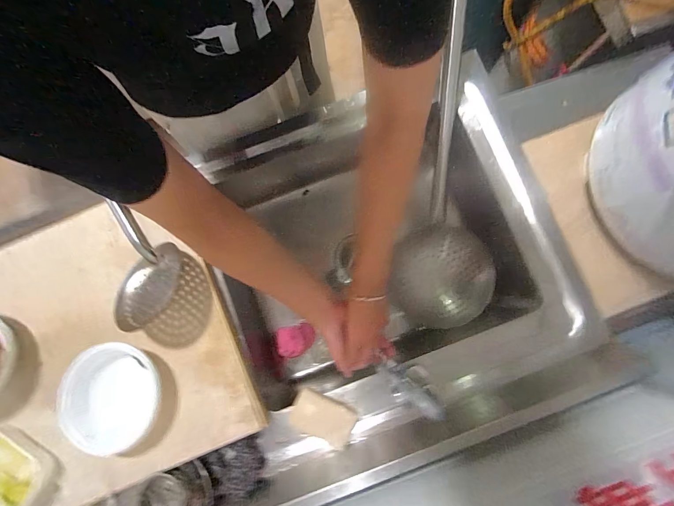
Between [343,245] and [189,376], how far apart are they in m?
0.401

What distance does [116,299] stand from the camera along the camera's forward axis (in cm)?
50.2

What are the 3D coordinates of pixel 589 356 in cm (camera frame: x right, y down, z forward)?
(41.2, 16.8, 50.5)

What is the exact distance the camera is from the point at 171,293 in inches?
20.19

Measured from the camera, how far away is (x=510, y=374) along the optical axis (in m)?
0.521

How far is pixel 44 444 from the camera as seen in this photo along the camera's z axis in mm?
498

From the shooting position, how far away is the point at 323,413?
497mm

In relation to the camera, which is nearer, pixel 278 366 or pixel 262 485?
pixel 262 485

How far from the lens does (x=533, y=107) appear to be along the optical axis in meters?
0.705

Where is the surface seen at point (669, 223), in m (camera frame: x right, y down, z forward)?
(0.444, -0.039, 0.412)

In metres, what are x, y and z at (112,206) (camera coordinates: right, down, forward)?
(-0.374, -0.078, 0.515)

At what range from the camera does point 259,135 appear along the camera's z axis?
58.8 centimetres

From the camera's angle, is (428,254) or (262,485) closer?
(262,485)

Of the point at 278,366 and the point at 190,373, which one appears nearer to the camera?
the point at 190,373

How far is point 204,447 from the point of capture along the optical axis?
0.490m

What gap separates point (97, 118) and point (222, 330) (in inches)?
12.76

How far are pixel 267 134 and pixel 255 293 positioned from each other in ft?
1.101

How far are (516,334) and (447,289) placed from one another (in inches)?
6.62

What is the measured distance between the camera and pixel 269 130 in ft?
1.940

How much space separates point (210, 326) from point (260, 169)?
12.13 inches

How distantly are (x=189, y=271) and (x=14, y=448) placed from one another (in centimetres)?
39.2
